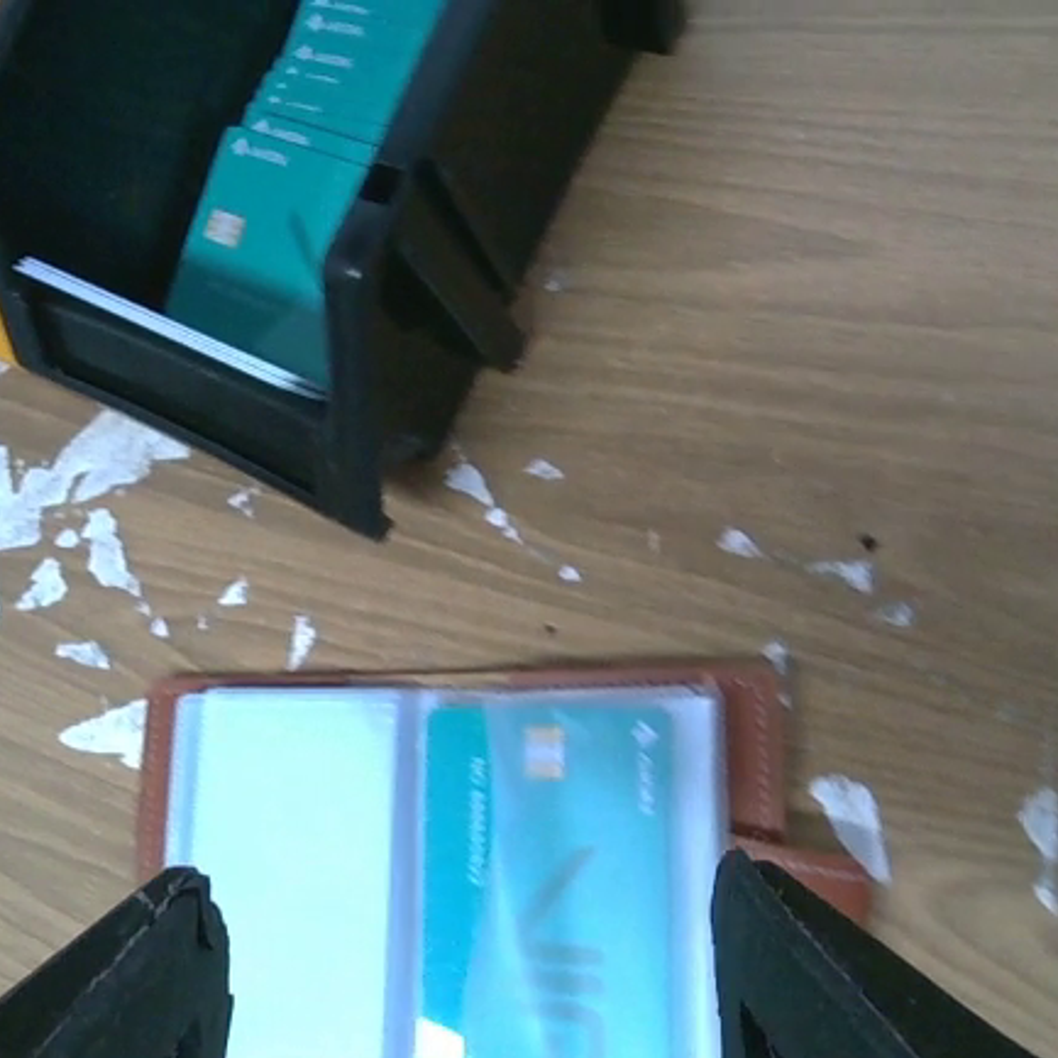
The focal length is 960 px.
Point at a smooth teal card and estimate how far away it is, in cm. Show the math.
Location: (546, 971)
Edge pixels: (422, 932), (669, 921)
Apparent size = √((669 - 422)² + (932 - 921)²) = 247 px
Actual size ≈ 5.4 cm
Depth = focal length · actual size / apparent size = 960 · 5.4 / 247 = 21.0 cm
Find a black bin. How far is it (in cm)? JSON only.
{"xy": [89, 111], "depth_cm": 23.0}
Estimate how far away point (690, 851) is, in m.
0.191
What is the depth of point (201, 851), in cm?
23.4
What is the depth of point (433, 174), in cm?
17.1
